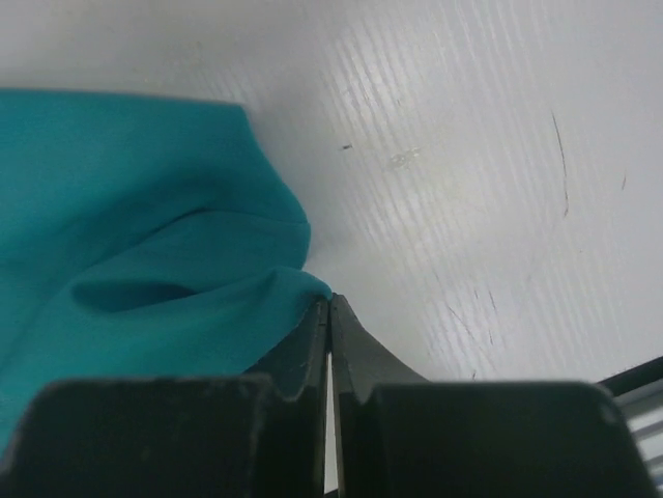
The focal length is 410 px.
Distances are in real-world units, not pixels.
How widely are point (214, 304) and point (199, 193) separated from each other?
1.85 inches

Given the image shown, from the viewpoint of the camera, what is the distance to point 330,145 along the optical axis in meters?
0.17

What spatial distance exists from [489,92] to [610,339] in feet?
0.50

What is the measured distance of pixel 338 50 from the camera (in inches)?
6.26

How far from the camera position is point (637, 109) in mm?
176

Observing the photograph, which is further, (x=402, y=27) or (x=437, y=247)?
(x=437, y=247)

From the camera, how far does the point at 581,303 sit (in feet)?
0.68

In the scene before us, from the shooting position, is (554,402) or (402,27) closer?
(554,402)

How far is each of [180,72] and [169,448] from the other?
6.30 inches

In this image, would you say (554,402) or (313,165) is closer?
(554,402)

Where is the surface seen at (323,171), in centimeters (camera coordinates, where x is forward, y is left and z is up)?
(17.5, 0.3, 3.3)

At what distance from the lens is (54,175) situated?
0.16m

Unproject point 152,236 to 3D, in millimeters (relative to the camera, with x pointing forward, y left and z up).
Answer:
(172, 76, 5)

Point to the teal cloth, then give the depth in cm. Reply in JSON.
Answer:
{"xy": [136, 260], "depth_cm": 16.9}

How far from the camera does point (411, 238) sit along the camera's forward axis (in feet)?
0.62

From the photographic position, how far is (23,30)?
153 millimetres

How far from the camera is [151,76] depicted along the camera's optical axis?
16.0cm

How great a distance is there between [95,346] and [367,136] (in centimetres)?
14.6
